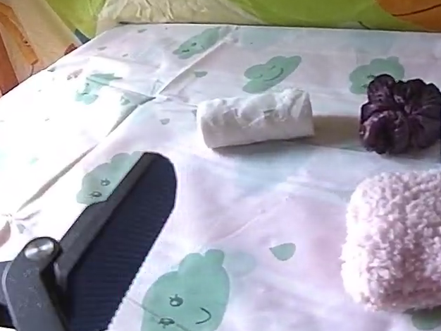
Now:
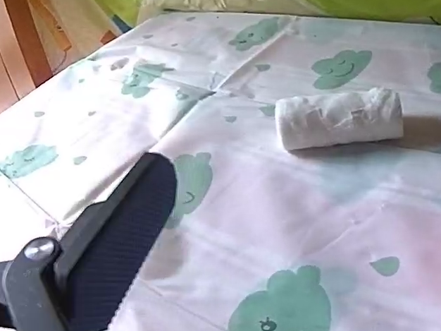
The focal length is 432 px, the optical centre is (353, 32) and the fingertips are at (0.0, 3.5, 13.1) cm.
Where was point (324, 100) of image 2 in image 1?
[240, 101]
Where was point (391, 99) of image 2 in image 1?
[301, 99]
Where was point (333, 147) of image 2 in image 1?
[250, 144]
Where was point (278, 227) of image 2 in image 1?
[194, 216]
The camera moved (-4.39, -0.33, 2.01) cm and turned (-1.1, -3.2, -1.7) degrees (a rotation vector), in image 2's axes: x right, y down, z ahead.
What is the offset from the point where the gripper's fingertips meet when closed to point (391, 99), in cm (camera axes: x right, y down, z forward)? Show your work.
In image 1: (301, 99)
Lens distortion: small
Corrected for the turn = (301, 99) rotated by (1.1, 3.2, 1.7) degrees = (324, 89)
Shift in x = 324 - 391 = -67 px
Pixels from centre = 324 - 353 = -29 px
Depth = (focal length * move right - pixels from centre * move ahead) / shift = (432 * (-4.39) - (-29) * 2.01) / (-67) = (-1896.48 - (-58.29)) / (-67) = -1838.19 / (-67) = 27.4 cm
Right of the camera = (x - centre x) * depth / focal length = (391 - 353) * 27.4 / 432 = 2.4 cm
Down from the camera = (y - centre y) * depth / focal length = (99 - 32) * 27.4 / 432 = 4.2 cm
Offset = (right, down, depth) - fingertips = (2.4, 4.2, 27.4) - (0.0, 3.5, 13.1) = (2.4, 0.7, 14.3) cm
Would closing now pinch that exact spot? no
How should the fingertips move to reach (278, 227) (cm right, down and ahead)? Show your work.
In image 1: (194, 216)
Lens distortion: too large to triangulate
Estimated depth ~ 21.1 cm
Right of the camera ~ -4.0 cm
Down from the camera ~ 10.4 cm
Offset = (right, down, depth) - fingertips = (-4.0, 10.4, 21.1) - (0.0, 3.5, 13.1) = (-4.0, 6.9, 8.0) cm
Would closing now pinch that exact spot? no
